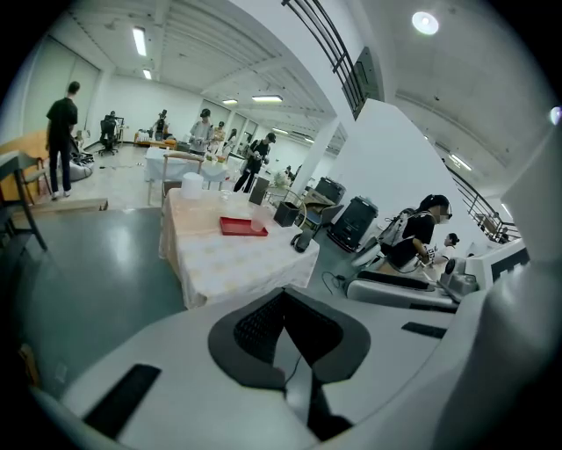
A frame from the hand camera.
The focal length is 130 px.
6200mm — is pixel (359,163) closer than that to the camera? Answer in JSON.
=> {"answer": true}
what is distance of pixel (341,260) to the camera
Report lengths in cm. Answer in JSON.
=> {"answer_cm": 209}
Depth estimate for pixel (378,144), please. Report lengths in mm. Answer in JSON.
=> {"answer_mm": 2474}
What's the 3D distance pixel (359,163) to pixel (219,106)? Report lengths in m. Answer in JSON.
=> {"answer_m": 5.31}
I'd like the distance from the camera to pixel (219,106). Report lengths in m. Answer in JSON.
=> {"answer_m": 3.80}
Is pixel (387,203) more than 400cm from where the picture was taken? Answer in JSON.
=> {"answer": false}
